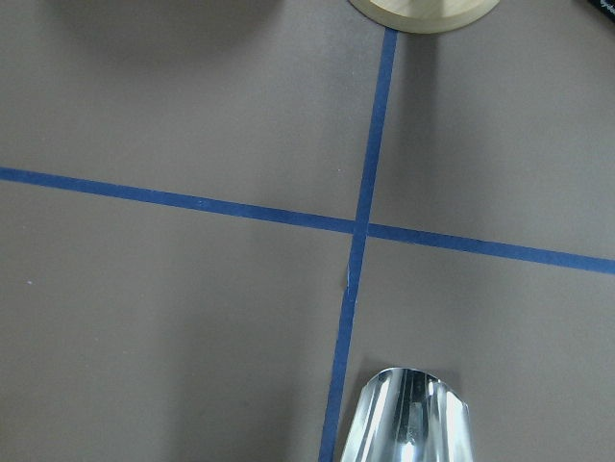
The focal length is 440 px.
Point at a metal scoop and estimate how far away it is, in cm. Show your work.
Location: (408, 418)
Edge pixels: (354, 414), (468, 414)
Size in pixels = 468 − 354 = 114 px
Actual size ≈ 8.0 cm
Distance = focal length × actual size / size in pixels = 440 × 8.0 / 114 = 30.9 cm
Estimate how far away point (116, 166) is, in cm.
34.7
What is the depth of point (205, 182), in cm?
34.3
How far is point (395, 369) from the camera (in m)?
0.317
